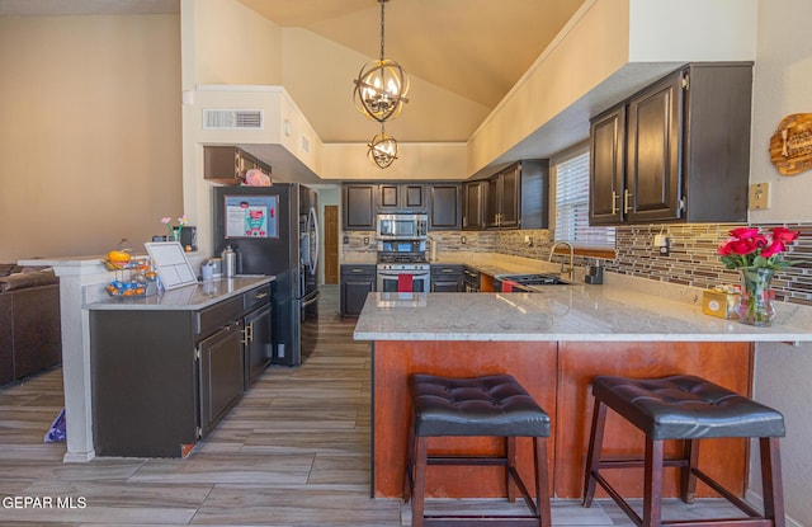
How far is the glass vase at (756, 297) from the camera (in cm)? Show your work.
Edge pixels: (755, 268), (755, 326)
Actual size ~ 23.8 cm
Size in pixels = 326 - 268 = 58 px
Focal length ~ 410 px
Distance from the camera = focal length * actual size / size in pixels = 410 * 23.8 / 58 = 168.2 cm
